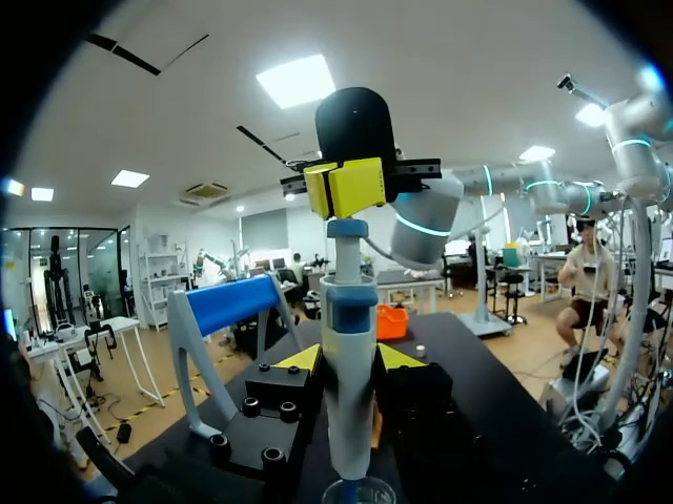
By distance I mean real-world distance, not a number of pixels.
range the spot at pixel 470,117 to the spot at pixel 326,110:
3.0 m
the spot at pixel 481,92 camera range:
1.5 m
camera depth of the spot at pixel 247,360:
2.2 m
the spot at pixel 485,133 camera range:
2.5 m
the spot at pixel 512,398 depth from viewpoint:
0.3 m
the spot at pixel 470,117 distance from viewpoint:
2.1 m
